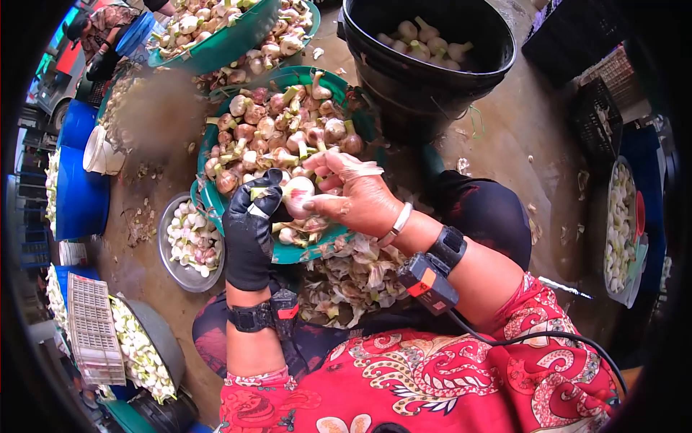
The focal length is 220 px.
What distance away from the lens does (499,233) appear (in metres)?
0.230

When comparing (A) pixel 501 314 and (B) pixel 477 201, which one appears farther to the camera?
(B) pixel 477 201

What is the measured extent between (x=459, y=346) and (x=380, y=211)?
0.563 feet

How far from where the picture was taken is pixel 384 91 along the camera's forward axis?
400 mm

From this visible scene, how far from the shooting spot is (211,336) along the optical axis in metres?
0.263

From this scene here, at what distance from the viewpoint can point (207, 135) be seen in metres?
0.557

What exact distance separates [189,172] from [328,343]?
83.3cm

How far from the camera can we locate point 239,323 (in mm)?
231

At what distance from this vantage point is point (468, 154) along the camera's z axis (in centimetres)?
65.1

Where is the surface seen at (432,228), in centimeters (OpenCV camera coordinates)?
(9.5, 2.1, 22.4)

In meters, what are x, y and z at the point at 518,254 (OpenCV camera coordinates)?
(0.229, 0.061, 0.220)

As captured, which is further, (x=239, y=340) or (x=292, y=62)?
(x=292, y=62)

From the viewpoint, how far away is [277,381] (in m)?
0.229

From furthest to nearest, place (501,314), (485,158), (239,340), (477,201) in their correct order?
(485,158), (477,201), (239,340), (501,314)

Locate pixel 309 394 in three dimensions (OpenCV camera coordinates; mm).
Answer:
(-38, 198, 172)

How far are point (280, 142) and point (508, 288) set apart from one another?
0.610 m

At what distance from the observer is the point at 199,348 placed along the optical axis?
0.829 feet

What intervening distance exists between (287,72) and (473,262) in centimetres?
64.2

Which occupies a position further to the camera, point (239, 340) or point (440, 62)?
point (440, 62)

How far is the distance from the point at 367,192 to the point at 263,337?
0.757ft

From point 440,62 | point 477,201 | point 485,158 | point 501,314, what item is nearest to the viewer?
point 501,314

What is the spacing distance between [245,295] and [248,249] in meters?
0.064

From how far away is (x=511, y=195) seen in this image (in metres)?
0.249
